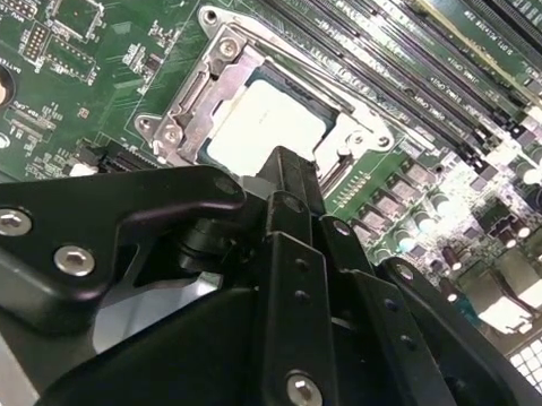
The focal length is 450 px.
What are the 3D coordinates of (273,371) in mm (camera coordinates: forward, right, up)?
(65, 0, -24)

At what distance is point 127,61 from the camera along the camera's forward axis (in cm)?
18.9

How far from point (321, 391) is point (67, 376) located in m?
0.035

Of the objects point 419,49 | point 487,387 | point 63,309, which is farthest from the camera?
point 419,49

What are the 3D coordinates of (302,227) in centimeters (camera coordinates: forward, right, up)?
(11.5, 0.8, -0.6)

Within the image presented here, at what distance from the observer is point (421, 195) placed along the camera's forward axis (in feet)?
0.739

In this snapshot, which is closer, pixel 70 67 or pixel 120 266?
pixel 120 266

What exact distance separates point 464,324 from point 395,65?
0.121 metres

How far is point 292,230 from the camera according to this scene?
0.111 m

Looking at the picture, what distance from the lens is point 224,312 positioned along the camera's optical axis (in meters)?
0.081

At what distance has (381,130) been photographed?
0.206 m

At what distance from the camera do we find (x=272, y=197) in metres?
0.122

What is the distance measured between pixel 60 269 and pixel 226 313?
2.9 cm

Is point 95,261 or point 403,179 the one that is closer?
point 95,261

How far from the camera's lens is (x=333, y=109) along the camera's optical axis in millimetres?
198

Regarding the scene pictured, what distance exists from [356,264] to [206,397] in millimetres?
59

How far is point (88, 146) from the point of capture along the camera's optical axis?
8.20 inches
